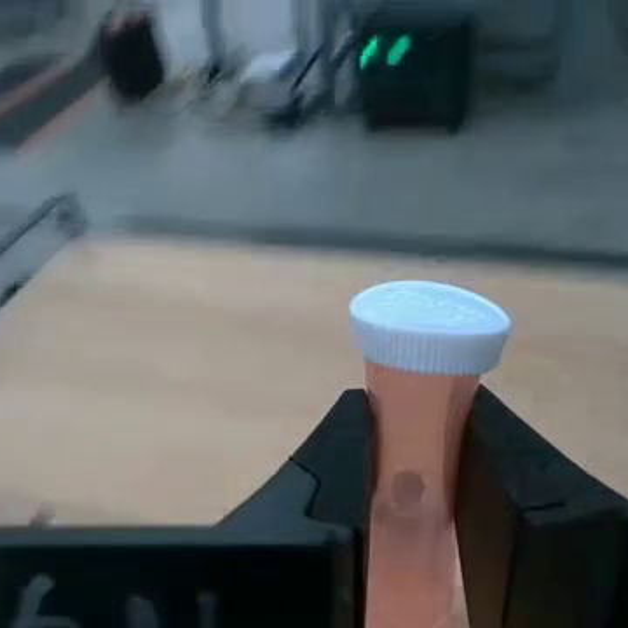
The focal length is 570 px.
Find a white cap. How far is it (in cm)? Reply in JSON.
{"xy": [426, 332], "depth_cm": 8.8}
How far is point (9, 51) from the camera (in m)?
3.393
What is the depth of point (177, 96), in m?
3.005
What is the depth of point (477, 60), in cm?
275.9
